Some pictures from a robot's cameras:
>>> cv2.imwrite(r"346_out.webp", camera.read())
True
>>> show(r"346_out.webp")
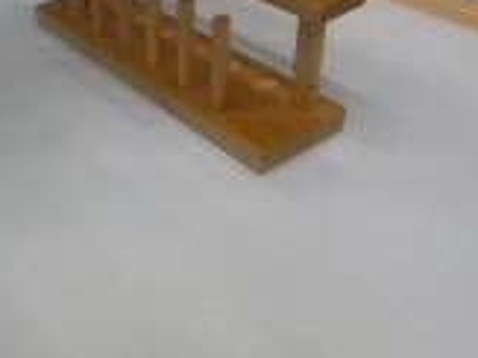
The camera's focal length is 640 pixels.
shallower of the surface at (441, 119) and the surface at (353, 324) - The surface at (353, 324)
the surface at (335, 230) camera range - 32 cm
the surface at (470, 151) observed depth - 37 cm
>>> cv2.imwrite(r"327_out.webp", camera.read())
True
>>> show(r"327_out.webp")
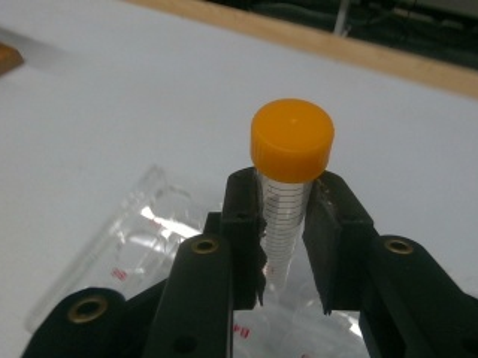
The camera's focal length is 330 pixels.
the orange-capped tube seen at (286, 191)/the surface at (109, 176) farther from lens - The surface at (109, 176)
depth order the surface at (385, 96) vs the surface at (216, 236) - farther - The surface at (385, 96)
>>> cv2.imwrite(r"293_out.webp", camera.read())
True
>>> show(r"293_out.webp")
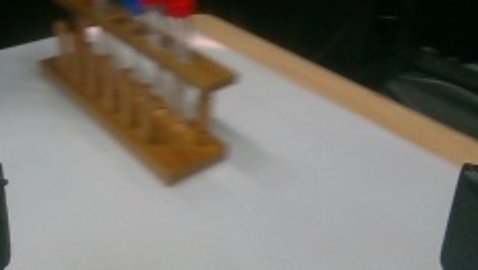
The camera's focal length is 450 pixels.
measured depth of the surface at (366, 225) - 36 cm
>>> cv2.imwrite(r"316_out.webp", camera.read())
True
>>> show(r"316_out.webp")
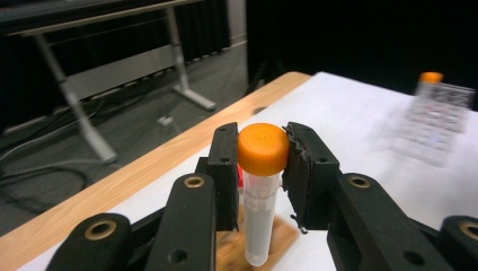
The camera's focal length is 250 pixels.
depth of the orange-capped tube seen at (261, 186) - 10 cm
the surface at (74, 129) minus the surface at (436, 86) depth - 122 cm
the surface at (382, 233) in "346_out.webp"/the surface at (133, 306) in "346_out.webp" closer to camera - The surface at (133, 306) in "346_out.webp"
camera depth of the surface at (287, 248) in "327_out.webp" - 10 cm
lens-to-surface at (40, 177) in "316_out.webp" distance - 133 cm
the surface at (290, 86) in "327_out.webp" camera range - 32 cm
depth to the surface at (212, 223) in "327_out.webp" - 9 cm
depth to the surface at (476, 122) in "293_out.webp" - 180 cm
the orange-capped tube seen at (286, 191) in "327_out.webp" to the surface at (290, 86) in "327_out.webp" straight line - 26 cm
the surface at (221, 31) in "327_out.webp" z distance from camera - 38 cm
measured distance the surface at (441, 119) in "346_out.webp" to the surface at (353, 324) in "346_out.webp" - 17 cm
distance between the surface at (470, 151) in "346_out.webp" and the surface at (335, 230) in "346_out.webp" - 10 cm
